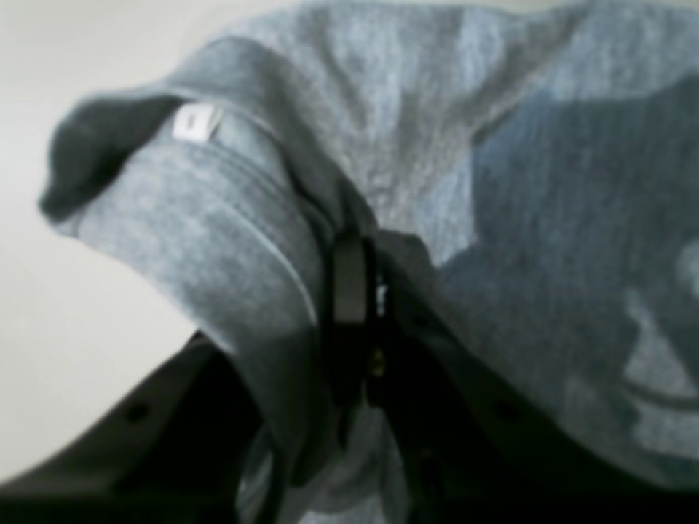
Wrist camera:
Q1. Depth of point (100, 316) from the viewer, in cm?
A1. It's 15.9 centimetres away.

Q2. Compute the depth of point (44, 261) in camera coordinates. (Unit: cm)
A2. Roughly 15.8 centimetres.

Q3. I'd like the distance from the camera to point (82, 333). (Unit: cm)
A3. Looks like 16.4 centimetres.

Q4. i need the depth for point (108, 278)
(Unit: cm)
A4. Maybe 15.4 centimetres.

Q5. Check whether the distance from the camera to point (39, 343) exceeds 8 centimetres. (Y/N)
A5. Y

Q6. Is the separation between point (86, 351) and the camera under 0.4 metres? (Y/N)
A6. Y

